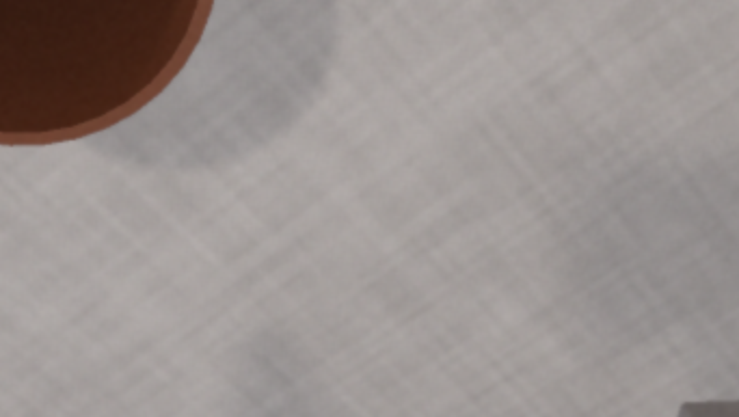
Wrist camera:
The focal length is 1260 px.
Between the spot at pixel (x=651, y=238) and the spot at pixel (x=245, y=245), what's the distance, in millimetres?
Answer:
126 millimeters
Between the spot at pixel (x=703, y=72) and the spot at pixel (x=703, y=351), what's the distance, in millimetres?
Answer:
104 millimeters
Between the spot at pixel (x=310, y=48) and the spot at pixel (x=457, y=372), what's the distance, in millimetres?
Answer:
130 millimeters
